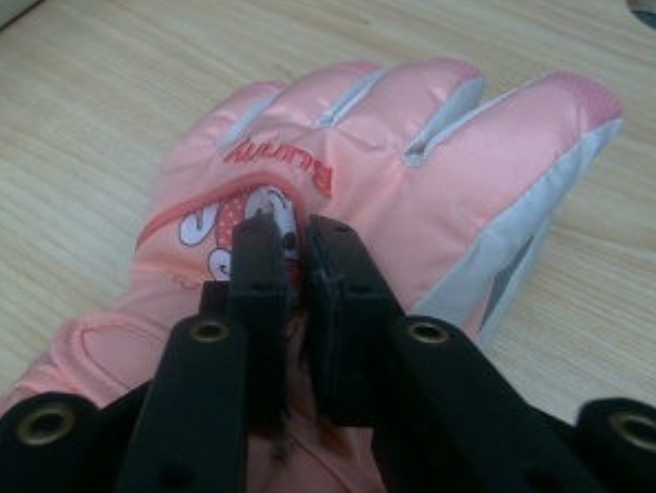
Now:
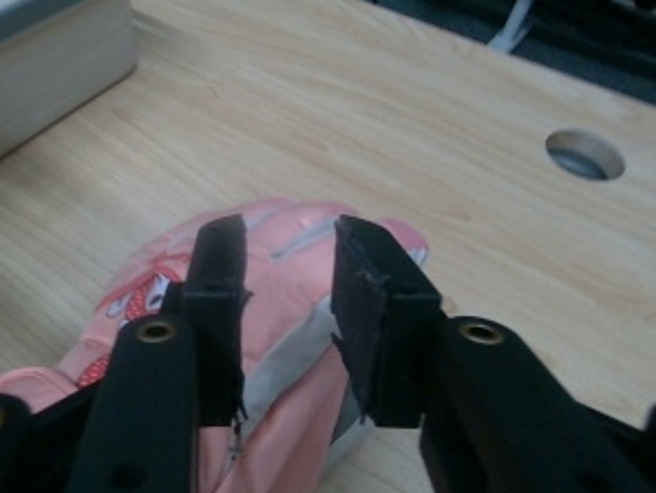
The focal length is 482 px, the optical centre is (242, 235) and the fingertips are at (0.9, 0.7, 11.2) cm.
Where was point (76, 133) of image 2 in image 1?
[56, 22]
